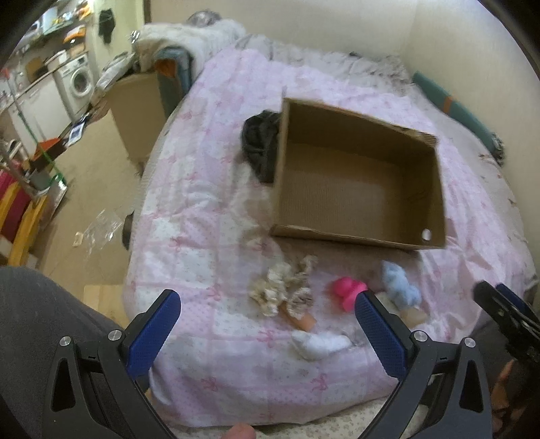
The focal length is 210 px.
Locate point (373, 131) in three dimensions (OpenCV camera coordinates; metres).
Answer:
(0.167, -0.155, 0.270)

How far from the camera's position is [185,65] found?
375 mm

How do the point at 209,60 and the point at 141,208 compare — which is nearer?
the point at 141,208

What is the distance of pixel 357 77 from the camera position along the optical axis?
33.64 inches

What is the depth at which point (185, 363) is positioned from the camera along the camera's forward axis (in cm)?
18.8

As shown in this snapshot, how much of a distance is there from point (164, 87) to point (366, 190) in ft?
1.804

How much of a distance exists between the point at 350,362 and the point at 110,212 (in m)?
1.161

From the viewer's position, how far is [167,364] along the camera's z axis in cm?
18.5

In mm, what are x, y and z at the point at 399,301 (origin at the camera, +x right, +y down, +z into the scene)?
(160, 87, 205)

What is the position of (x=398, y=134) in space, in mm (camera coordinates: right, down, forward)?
(209, -151, 259)

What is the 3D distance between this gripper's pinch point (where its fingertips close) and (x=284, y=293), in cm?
11.6

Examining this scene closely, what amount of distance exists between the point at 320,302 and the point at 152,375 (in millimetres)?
239

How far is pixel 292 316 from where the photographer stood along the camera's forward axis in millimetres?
236

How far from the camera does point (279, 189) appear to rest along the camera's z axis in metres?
0.231

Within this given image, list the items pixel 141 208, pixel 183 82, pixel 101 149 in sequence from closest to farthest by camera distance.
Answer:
pixel 141 208, pixel 183 82, pixel 101 149

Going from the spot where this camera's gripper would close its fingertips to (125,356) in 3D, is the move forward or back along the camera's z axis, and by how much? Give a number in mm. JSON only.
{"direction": "back", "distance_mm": 77}

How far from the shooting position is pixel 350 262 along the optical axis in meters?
0.288

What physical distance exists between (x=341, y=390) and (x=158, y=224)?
0.354 meters

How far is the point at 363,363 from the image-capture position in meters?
0.204

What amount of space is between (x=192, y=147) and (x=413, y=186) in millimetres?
437

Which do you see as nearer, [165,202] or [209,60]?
[165,202]

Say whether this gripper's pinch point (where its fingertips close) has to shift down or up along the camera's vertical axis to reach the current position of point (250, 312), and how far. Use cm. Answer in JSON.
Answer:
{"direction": "down", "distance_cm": 6.8}

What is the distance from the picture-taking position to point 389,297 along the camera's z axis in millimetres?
218

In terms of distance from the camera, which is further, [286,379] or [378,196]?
[378,196]

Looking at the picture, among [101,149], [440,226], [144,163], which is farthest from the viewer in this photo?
[101,149]

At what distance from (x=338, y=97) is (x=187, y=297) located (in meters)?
0.709

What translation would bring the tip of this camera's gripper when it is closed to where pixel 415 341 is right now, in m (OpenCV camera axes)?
(0.058, 0.009, -0.073)
